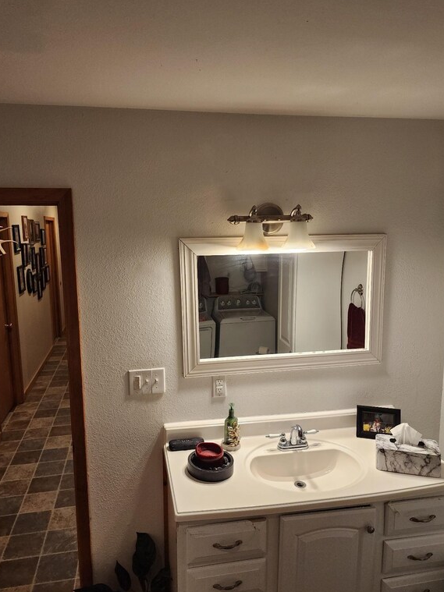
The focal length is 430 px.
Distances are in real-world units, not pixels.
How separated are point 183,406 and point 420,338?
131 centimetres

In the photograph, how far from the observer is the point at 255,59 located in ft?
4.28

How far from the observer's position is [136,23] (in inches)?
41.2

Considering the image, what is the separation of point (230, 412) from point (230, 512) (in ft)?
1.60

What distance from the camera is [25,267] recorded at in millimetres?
4931

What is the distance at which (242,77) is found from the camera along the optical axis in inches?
57.9

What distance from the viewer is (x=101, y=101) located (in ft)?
5.72

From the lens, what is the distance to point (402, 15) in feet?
3.40

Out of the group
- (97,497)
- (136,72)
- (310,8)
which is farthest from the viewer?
(97,497)

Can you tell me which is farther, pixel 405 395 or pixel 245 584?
pixel 405 395

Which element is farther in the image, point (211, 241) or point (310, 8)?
point (211, 241)

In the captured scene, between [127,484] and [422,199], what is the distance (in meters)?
2.06

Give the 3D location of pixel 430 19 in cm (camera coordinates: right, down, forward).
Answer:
(51, -68, 106)

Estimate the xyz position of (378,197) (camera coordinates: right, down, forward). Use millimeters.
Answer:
(786, -493, 2177)

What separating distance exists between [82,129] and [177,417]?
1413mm

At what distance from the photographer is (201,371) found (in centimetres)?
211

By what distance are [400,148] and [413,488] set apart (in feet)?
5.20

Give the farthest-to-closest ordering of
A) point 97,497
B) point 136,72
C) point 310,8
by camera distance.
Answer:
1. point 97,497
2. point 136,72
3. point 310,8

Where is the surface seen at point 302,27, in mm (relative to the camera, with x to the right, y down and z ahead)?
(203, -679, 1092)

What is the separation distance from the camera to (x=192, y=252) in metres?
2.01

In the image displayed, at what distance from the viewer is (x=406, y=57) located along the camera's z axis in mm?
1305

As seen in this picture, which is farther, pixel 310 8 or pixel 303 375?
pixel 303 375

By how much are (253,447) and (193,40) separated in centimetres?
173
